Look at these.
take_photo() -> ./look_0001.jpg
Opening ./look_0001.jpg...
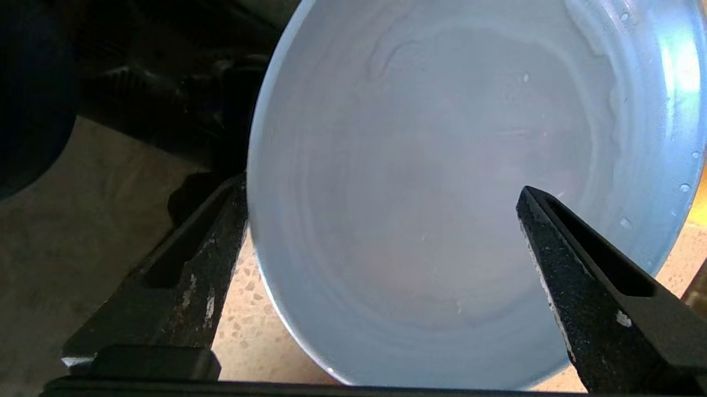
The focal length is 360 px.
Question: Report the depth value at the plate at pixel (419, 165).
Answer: The depth is 14cm.

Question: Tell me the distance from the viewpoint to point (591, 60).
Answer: Roughly 16cm.

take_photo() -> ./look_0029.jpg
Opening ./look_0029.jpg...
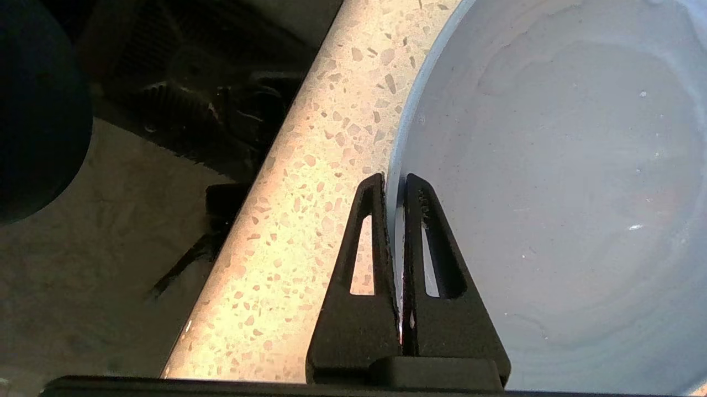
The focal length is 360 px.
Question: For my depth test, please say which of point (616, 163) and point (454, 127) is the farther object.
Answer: The more distant is point (616, 163).

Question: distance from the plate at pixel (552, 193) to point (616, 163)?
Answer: Around 3cm, point to point.

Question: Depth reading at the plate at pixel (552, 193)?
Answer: Close to 17cm.

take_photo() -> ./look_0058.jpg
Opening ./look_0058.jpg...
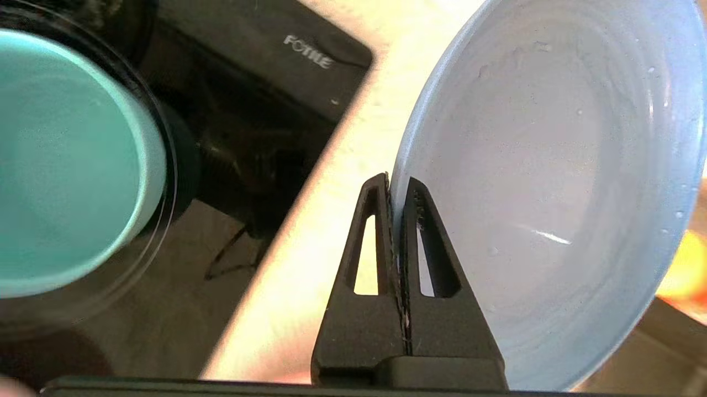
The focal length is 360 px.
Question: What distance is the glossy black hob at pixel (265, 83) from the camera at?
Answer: Depth: 22cm.

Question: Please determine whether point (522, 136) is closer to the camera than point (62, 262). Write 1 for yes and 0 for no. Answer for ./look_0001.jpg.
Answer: 0

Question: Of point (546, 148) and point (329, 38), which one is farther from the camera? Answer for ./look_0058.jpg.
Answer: Point (329, 38), I'd say.

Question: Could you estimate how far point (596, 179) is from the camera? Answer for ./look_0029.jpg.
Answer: About 17cm.

